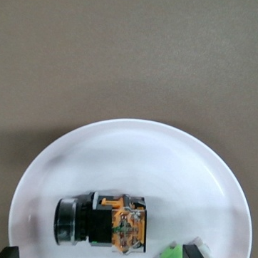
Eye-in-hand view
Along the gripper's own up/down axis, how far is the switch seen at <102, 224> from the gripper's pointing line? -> Up 4 millimeters.
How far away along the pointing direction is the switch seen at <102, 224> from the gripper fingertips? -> 31 millimeters.
